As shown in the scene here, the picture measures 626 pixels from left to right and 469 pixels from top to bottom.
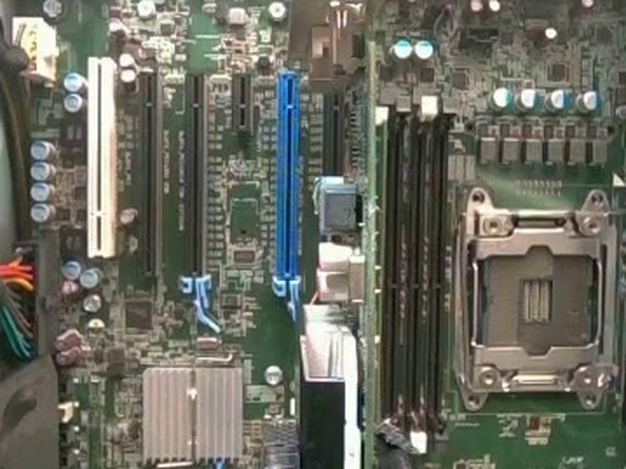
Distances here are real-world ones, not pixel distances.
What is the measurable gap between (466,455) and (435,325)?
0.07m

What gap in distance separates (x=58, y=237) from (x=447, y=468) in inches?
8.19

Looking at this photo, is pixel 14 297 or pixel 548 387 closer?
pixel 14 297

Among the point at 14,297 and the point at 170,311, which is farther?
the point at 170,311

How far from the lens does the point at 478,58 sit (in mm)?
313

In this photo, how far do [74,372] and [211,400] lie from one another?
64 mm

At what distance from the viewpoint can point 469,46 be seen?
0.31 meters

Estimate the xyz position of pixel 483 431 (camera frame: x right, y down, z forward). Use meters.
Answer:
(0.080, 0.093, 0.324)

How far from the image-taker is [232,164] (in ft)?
1.02

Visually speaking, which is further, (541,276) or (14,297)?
(541,276)

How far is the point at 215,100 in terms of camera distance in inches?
12.13

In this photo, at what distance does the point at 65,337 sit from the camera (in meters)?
0.30

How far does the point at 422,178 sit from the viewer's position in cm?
31.3

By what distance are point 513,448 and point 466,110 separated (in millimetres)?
160

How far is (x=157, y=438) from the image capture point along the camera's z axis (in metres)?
0.31

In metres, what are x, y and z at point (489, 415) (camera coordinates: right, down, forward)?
(0.083, 0.085, 0.323)

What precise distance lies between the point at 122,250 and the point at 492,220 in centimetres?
16.8

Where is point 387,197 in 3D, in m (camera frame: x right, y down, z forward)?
(0.034, -0.017, 0.312)

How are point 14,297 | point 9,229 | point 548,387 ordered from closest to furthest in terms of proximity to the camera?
1. point 14,297
2. point 9,229
3. point 548,387

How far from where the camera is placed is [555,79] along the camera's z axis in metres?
0.32

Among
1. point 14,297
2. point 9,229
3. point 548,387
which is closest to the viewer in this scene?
point 14,297

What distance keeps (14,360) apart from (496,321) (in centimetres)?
21.0

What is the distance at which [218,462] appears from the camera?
1.030 ft
